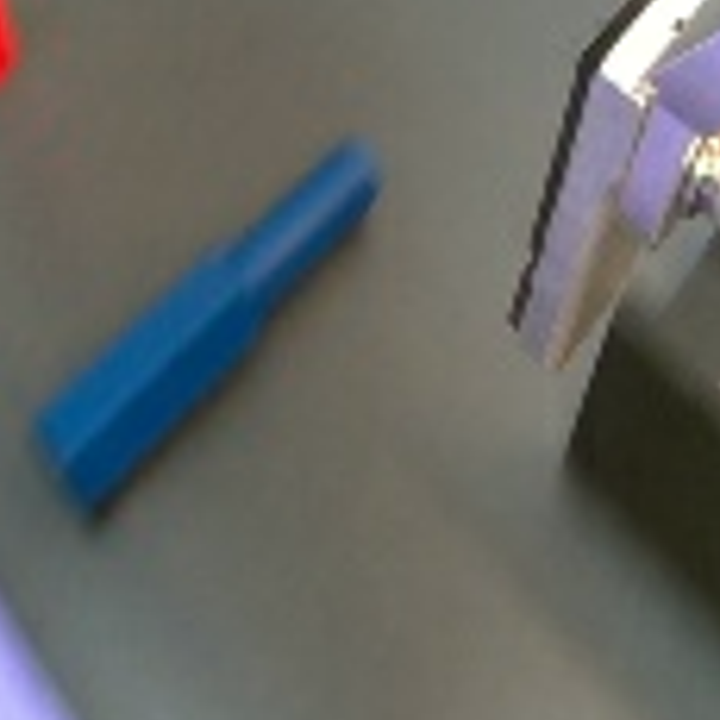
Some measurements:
What is the distance between the camera and the spot at pixel [579, 197] in mm? Roughly is fine. Digits only. -> 122
What depth would a depth sensor at the camera report for the spot at pixel [309, 673] in mm? Roughly is fine. Digits only. -> 218
I'd like the distance from the camera to the spot at pixel [153, 403]. Give it in mm. Roughly is fine. Digits only. -> 225
Estimate the distance between the camera and the spot at pixel [566, 460]. Give it in mm. Roughly is fine. Digits only. -> 241
In this picture, how far from the camera is the spot at pixel [322, 648] in mm? Roughly is fine. Digits only. -> 221
